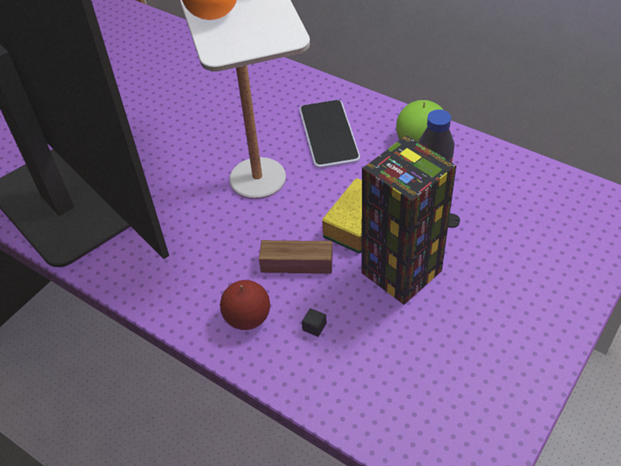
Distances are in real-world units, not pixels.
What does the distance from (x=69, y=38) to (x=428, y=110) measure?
56.7 cm

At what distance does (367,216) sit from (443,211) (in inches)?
3.54

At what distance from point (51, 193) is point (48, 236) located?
2.38 inches

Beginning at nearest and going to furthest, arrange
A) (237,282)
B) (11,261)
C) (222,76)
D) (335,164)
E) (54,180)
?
(237,282) → (54,180) → (335,164) → (222,76) → (11,261)

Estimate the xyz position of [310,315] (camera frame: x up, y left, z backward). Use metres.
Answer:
(-0.102, 0.000, -0.922)

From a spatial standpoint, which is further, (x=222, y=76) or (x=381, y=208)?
(x=222, y=76)

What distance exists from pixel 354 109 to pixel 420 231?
1.311 ft

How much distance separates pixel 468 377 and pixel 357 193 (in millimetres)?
299

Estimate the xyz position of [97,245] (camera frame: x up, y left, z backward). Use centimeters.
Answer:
(-1.7, 29.6, -103.6)

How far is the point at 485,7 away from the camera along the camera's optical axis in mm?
1287

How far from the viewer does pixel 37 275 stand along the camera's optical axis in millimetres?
1880

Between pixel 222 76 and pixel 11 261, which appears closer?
pixel 222 76

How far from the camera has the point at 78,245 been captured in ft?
3.39

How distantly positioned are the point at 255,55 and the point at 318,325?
0.33 m

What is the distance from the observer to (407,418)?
33.51 inches

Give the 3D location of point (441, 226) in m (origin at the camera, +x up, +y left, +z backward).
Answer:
(0.008, -0.158, -0.901)

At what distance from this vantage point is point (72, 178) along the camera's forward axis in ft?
3.68

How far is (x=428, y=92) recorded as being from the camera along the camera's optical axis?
1.49 meters

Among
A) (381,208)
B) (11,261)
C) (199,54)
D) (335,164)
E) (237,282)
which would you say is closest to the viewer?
(199,54)

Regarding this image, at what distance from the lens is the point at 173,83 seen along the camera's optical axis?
127.6cm

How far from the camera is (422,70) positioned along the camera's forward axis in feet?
4.80

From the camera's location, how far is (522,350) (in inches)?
35.49
